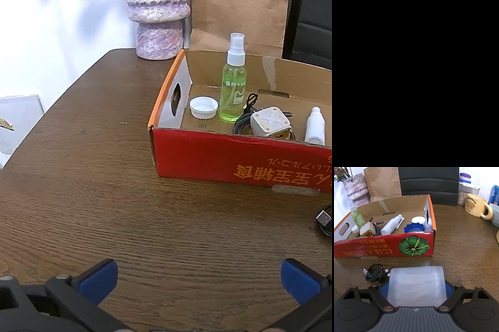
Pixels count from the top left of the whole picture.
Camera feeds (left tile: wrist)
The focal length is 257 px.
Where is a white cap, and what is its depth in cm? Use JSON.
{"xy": [203, 106], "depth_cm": 35.4}
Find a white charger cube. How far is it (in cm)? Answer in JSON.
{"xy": [270, 122], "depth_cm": 30.5}
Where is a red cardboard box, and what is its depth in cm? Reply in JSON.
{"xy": [270, 163], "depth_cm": 25.2}
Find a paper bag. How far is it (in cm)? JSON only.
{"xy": [239, 6], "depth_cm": 41.7}
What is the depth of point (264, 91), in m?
0.416
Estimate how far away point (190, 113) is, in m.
0.368
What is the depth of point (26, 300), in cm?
6.6
